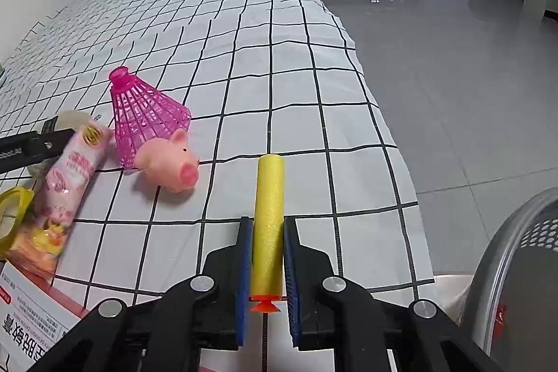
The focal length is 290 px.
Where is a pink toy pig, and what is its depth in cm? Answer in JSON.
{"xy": [171, 162], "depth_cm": 17.0}
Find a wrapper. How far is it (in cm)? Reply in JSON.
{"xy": [66, 183], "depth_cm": 17.3}
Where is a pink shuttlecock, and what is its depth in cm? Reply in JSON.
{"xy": [142, 116], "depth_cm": 19.4}
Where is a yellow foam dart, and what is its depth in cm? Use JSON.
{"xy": [268, 217], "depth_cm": 12.1}
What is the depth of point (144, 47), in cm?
35.0
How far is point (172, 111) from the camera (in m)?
0.211
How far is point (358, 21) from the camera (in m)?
1.758
